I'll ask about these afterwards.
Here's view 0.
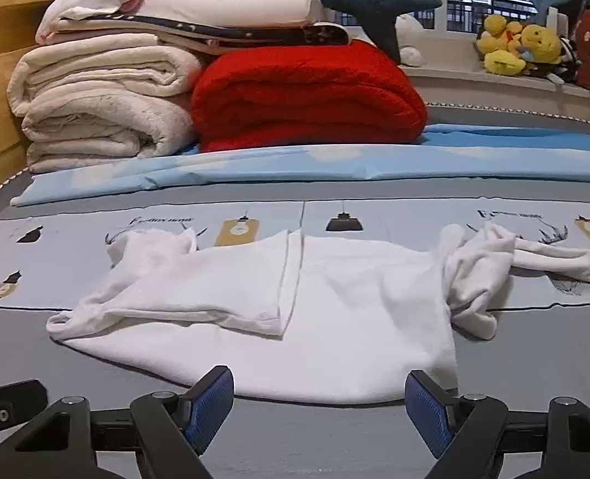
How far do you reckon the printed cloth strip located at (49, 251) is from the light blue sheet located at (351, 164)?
about 622 mm
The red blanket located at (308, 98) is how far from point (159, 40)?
about 452 mm
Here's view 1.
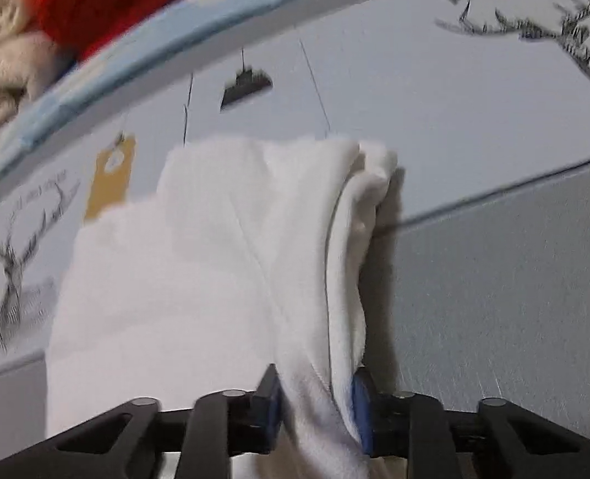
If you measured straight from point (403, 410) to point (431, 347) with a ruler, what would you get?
about 113 mm
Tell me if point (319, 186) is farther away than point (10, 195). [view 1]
no
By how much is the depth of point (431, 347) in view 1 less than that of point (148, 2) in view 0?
791 mm
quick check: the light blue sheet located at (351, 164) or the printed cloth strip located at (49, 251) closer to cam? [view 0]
the printed cloth strip
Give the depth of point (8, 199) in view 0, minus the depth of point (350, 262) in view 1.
779 mm
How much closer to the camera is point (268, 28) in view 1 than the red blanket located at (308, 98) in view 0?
470 mm
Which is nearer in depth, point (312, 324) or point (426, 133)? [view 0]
point (312, 324)
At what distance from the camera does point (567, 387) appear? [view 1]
about 154 mm
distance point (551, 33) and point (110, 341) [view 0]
about 1709 mm
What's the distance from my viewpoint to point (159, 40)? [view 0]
about 985 mm
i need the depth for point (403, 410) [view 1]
about 91 mm
